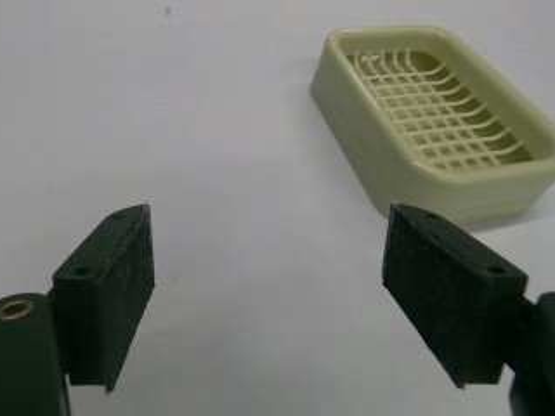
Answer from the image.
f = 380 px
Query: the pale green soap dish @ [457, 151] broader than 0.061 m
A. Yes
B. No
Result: A.
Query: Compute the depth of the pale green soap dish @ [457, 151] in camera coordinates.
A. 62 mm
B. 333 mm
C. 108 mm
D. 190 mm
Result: D.
